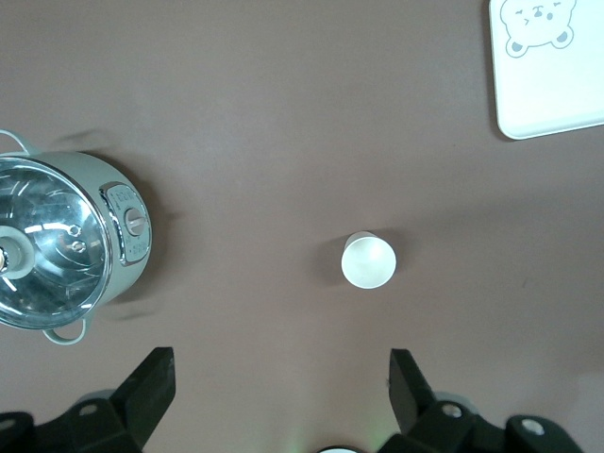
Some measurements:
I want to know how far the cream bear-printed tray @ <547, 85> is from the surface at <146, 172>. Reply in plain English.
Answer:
24.8in or so.
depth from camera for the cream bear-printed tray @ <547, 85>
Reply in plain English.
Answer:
Its depth is about 21.0in.
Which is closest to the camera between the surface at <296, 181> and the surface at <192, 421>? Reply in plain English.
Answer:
Should be the surface at <296, 181>.
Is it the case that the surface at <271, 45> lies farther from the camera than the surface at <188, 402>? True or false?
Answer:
false
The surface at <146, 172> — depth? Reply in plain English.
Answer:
Close to 23.4in.
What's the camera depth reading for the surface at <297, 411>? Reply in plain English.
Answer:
Around 26.5in.
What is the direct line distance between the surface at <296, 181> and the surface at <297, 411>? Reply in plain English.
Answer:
Close to 16.7in.
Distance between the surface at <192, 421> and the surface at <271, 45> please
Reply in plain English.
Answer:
It comes to 26.6in.
